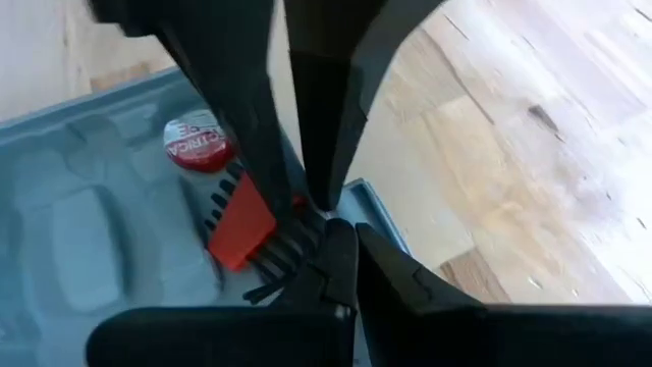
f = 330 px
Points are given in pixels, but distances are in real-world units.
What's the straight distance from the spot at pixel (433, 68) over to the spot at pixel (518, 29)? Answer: 61 mm.
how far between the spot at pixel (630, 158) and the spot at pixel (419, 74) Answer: 108 mm.
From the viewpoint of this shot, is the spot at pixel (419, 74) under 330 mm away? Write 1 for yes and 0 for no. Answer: 1
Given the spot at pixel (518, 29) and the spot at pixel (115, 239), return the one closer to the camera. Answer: The spot at pixel (115, 239).
